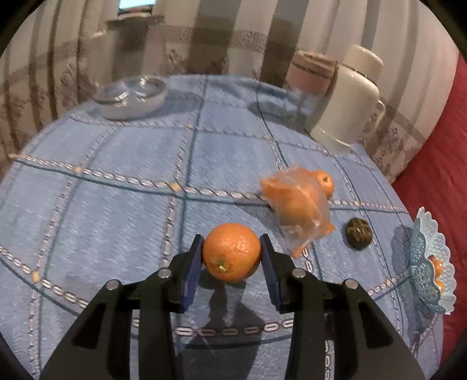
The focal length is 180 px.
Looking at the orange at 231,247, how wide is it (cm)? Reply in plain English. Something like 3.6 cm.
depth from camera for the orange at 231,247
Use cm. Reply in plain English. Estimated at 10.1 cm.
